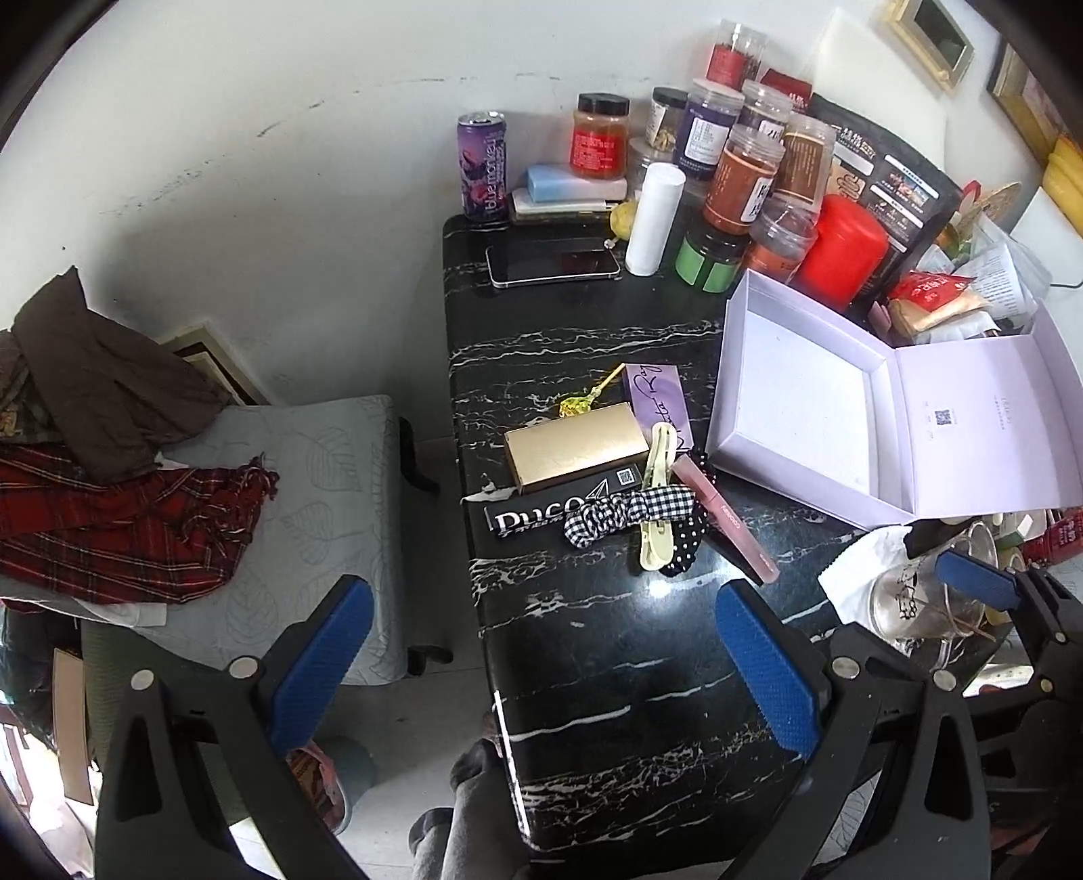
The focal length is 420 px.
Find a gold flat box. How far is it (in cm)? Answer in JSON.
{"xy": [576, 455], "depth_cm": 29.8}
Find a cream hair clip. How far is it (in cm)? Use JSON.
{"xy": [656, 546], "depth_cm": 27.9}
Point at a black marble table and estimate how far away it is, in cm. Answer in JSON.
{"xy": [609, 650], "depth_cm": 27.6}
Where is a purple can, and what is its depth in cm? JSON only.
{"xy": [482, 166], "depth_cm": 38.4}
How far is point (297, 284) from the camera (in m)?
0.522
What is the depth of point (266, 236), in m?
0.426
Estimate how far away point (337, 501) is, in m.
0.599
